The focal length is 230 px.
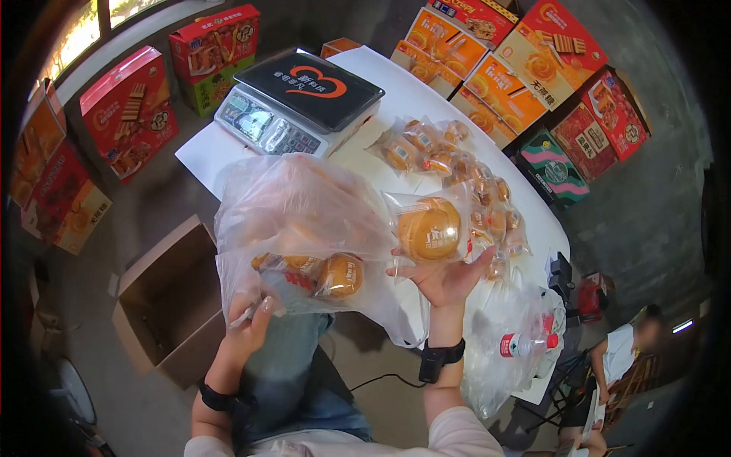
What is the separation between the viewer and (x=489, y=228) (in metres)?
0.585

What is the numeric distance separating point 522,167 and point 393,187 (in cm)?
99.9

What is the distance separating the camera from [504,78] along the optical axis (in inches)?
31.39

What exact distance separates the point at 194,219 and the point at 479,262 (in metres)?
0.786

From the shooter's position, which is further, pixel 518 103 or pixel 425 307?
pixel 518 103

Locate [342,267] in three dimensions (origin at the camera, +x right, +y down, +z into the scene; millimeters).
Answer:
(-39, 79, 411)

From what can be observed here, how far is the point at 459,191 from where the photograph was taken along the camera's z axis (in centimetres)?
60.0

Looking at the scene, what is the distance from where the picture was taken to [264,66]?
0.488 m

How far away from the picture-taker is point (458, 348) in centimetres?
32.7

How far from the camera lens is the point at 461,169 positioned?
0.635 m

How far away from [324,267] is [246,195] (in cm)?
18.5

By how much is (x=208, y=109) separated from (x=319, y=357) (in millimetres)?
1319

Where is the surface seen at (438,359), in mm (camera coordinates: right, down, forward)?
(113, 208, 300)

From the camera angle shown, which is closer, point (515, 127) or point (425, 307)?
point (425, 307)

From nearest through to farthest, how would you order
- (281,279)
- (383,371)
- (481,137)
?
1. (281,279)
2. (383,371)
3. (481,137)

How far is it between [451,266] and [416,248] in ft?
0.290

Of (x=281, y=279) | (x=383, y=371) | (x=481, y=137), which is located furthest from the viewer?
(x=481, y=137)

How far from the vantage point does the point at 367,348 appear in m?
0.799

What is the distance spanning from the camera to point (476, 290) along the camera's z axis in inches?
21.17

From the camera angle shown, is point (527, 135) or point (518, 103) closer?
point (518, 103)

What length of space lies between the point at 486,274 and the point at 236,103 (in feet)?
2.588

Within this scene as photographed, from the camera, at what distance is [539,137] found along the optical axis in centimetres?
91.6

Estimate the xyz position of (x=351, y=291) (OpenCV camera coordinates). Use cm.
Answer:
(-2.2, 12.1, 39.9)
